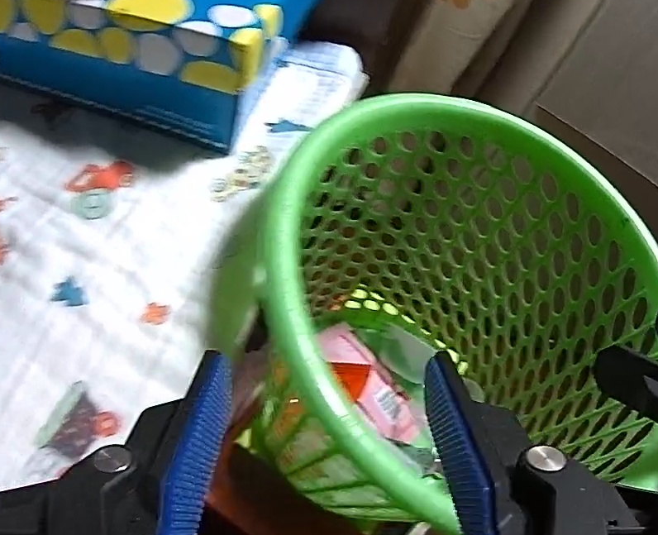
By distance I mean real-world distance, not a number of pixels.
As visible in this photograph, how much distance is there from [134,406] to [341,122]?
0.568 ft

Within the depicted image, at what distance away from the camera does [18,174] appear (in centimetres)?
25.1

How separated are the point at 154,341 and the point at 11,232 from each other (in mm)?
102

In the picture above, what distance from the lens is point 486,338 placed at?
0.43m

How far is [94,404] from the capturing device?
201 mm

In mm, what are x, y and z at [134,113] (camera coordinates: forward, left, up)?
(283, 118, 92)

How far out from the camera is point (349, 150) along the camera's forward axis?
0.949ft

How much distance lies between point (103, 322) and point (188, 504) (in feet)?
0.54

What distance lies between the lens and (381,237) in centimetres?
39.1

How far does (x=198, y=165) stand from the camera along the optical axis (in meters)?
0.28

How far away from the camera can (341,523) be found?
445mm

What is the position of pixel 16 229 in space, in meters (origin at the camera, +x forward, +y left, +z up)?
(0.233, 0.165, 0.018)

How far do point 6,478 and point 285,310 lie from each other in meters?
0.14

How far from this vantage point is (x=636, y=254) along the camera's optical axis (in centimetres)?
30.5

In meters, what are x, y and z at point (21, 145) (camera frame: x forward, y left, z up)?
(0.262, 0.186, 0.071)

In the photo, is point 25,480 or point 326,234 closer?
point 25,480

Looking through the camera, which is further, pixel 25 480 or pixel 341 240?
pixel 341 240

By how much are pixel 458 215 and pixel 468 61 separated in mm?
414

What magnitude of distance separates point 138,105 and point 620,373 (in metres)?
0.28

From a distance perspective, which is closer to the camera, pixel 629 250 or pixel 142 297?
pixel 142 297

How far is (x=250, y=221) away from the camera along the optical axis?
26.9 centimetres

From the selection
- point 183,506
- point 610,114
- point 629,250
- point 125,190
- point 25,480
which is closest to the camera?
point 183,506

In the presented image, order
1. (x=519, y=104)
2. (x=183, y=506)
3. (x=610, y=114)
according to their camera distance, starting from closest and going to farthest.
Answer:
(x=183, y=506), (x=610, y=114), (x=519, y=104)
